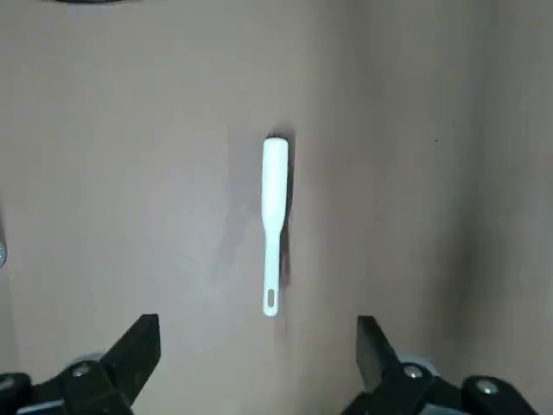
Please report the distance between the lens and the tabletop at [113, 217].
A: 94.0cm
B: 150.6cm
C: 241.2cm
D: 58.7cm
-> D
Out of the brush at [275, 185] and the surface at [17, 399], which is closer in?
A: the surface at [17, 399]
B: the brush at [275, 185]
-> A
Checking: how far is the surface at [429, 299] from my camera right now?
A: 17.8cm
B: 32.8cm
C: 60.6cm
-> C
Not the pixel distance, the real one: how far is the tabletop at [113, 217] from the brush at [275, 185]?
A: 16.2cm
B: 29.5cm
-> B
